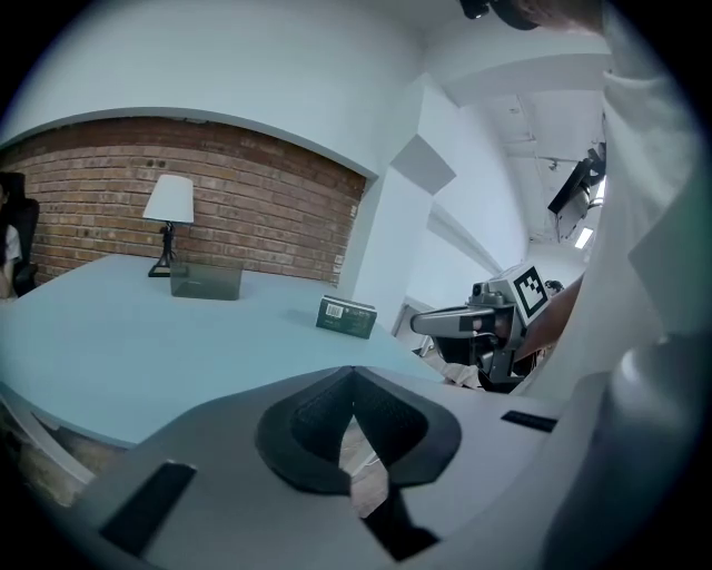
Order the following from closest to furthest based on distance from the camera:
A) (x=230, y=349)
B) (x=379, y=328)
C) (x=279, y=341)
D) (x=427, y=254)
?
(x=230, y=349) → (x=279, y=341) → (x=379, y=328) → (x=427, y=254)

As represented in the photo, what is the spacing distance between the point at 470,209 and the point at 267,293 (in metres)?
1.840

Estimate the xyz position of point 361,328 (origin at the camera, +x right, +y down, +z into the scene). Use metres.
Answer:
(0.016, 0.121, 0.457)

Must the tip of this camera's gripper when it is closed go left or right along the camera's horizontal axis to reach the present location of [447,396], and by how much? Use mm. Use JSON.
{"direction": "right", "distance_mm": 31}

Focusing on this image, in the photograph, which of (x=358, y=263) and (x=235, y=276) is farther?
(x=358, y=263)

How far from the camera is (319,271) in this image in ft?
3.214

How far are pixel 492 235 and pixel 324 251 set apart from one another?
224.9 cm

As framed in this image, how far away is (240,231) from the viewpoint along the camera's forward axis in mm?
699

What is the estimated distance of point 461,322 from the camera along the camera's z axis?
0.176 m

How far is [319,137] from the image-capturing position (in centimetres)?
61.4

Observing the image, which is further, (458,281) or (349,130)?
(458,281)

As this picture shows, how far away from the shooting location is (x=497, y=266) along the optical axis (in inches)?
93.59

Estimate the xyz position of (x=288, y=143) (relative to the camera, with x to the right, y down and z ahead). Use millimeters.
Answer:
(-332, -715, 658)

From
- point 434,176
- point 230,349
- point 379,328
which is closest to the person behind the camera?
point 230,349

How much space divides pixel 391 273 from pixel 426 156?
689mm

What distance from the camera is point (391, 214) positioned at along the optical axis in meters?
0.874

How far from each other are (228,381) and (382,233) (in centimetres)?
87.6

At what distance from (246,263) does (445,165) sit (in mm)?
1205

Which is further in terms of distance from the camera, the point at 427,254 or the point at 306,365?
the point at 427,254

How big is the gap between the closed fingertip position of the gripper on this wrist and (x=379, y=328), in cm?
47.3

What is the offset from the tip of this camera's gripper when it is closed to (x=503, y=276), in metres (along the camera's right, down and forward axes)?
(0.191, -0.066, 0.073)

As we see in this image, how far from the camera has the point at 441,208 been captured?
45.94 inches

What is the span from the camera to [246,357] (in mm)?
270

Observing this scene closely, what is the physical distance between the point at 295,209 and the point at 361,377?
2.921ft

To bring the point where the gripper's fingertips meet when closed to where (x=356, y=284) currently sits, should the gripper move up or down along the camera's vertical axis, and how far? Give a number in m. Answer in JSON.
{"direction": "up", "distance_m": 0.060}

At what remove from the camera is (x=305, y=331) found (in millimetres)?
427

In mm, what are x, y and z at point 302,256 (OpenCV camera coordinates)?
(-294, -161, 898)
